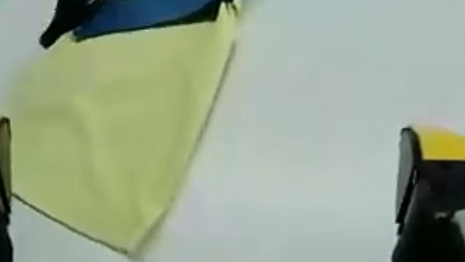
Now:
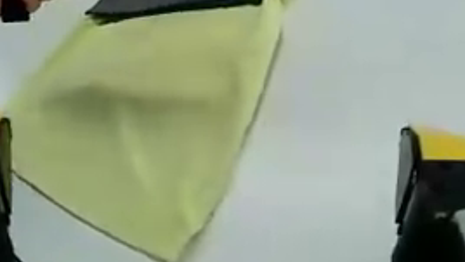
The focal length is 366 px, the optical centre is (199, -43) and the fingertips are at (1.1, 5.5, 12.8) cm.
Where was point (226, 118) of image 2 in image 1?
[181, 124]
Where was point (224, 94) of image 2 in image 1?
[180, 102]
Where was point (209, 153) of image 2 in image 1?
[165, 155]
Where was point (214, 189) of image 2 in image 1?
[168, 187]
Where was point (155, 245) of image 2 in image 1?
[114, 237]
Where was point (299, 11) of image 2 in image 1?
[254, 25]
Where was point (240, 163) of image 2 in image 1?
[194, 164]
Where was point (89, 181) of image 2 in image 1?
[57, 183]
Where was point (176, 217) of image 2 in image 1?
[135, 212]
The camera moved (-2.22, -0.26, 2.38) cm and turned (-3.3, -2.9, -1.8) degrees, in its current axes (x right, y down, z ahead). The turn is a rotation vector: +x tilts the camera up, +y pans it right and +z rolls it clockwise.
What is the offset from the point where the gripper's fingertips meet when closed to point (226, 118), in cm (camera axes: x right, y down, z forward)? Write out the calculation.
Same point in image 1: (181, 124)
Lens distortion: too large to triangulate
Estimated depth ≈ 22.8 cm
Right of the camera ≈ 1.8 cm
Down from the camera ≈ 10.8 cm
From the fingertips = (right, down, depth) − fingertips = (1.8, 10.8, 22.8) − (1.1, 5.5, 12.8) = (0.7, 5.3, 10.0) cm
Between the fingers? no
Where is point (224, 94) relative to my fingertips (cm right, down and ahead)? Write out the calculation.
Same point in image 1: (180, 102)
Lens distortion: too large to triangulate
Estimated depth ≈ 25.1 cm
Right of the camera ≈ 1.8 cm
Down from the camera ≈ 9.9 cm
From the fingertips = (right, down, depth) − fingertips = (1.8, 9.9, 25.1) − (1.1, 5.5, 12.8) = (0.7, 4.4, 12.3) cm
Between the fingers? no
